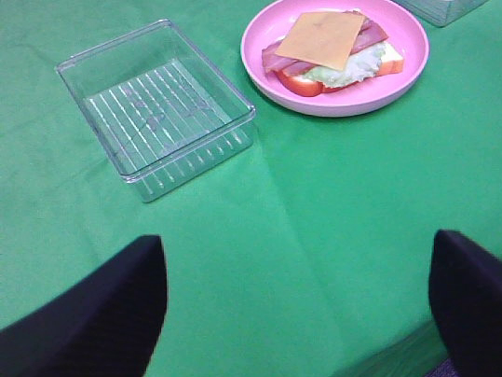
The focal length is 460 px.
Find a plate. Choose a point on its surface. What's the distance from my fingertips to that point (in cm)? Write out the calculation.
Where the fingertips would meet: at (296, 264), depth ≈ 12.1 cm
Plate: at (365, 96), depth ≈ 49.9 cm
Forward = object depth - fingertip depth = 49.9 - 12.1 = 37.8 cm
Right of the fingertips ≈ 7.5 cm
Down from the fingertips ≈ -8.3 cm
Straight-line distance = √(forward² + right² + down²) = √(37.8² + 7.5² + (-8.3)²) = 39.4 cm
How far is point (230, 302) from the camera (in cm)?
36.4
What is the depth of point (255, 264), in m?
0.384
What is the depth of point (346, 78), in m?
0.496
